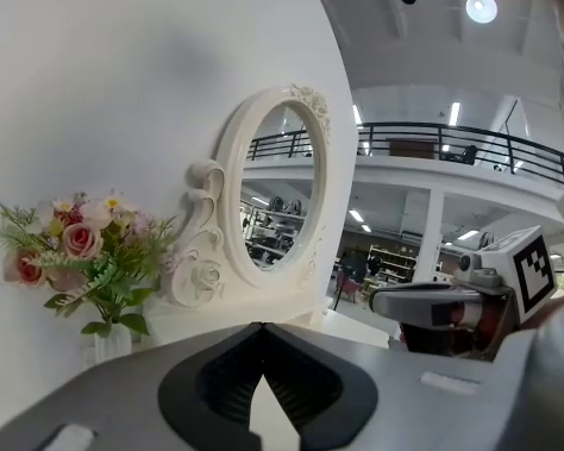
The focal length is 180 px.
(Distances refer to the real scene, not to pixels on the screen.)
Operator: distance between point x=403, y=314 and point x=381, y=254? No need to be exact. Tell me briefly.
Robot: Approximately 526 cm.
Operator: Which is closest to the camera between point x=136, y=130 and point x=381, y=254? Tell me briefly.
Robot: The closer one is point x=136, y=130.
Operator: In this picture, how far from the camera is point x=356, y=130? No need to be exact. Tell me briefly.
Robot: About 129 cm.
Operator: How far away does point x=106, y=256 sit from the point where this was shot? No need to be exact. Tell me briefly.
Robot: The camera is 13 cm from point x=106, y=256.
